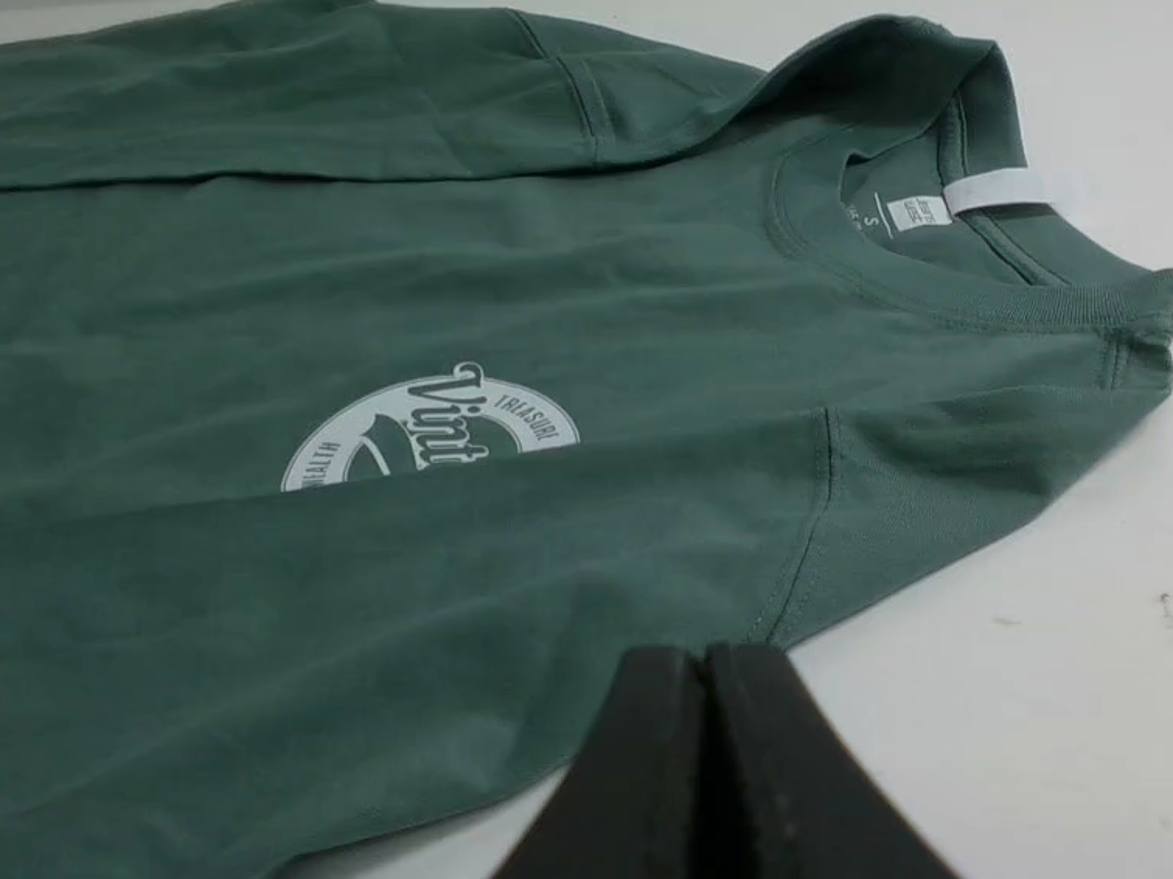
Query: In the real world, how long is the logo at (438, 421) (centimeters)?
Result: Approximately 7.3 centimeters
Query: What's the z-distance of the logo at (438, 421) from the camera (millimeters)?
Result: Approximately 427 millimeters
